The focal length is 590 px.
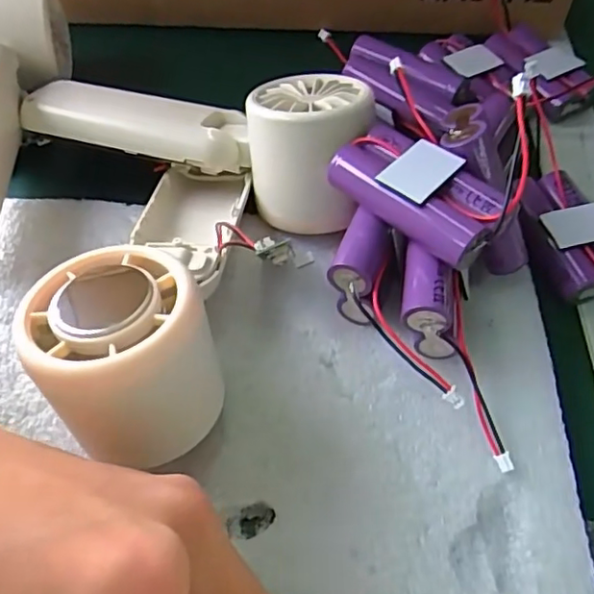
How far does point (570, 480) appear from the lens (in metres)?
0.21

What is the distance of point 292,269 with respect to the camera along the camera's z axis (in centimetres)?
25.9

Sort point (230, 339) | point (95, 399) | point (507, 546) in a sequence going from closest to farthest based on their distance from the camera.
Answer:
point (95, 399) → point (507, 546) → point (230, 339)

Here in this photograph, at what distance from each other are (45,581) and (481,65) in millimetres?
321

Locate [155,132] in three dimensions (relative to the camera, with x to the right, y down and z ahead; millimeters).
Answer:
(-64, -75, 270)

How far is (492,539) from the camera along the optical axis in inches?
8.13

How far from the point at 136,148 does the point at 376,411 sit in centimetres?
15.7

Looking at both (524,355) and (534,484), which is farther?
(524,355)

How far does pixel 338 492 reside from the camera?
8.33 inches

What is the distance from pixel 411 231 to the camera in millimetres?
225

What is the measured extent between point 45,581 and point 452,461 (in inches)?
5.62

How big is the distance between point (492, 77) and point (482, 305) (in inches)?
6.13

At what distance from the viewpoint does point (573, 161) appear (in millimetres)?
325

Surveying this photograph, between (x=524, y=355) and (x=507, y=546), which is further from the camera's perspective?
(x=524, y=355)

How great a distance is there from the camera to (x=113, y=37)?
371mm

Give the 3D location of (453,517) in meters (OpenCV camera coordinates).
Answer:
(0.055, 0.078, 0.208)

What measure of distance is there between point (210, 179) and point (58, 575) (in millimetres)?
207

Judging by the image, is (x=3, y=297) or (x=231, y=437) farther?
(x=3, y=297)

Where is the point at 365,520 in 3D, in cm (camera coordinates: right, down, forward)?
(2.4, 7.8, 20.7)

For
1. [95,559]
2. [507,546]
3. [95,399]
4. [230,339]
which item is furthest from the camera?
[230,339]

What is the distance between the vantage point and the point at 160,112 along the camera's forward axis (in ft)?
0.93

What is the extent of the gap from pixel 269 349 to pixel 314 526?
69 mm

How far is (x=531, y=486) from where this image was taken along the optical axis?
0.697 ft
